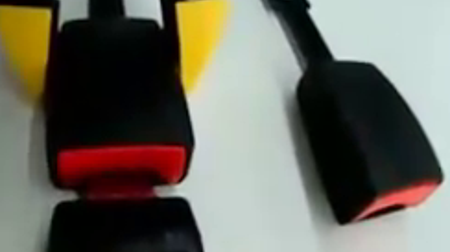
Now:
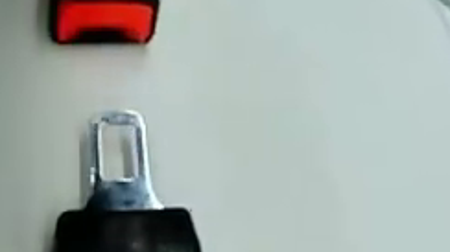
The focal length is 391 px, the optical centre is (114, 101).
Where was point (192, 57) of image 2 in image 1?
[432, 225]
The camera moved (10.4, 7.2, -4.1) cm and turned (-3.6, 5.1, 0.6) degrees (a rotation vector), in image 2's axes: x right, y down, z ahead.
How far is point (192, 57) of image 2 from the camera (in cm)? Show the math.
In image 1: (432, 225)
Lens distortion: too large to triangulate
Depth by eye ≈ 19.4 cm
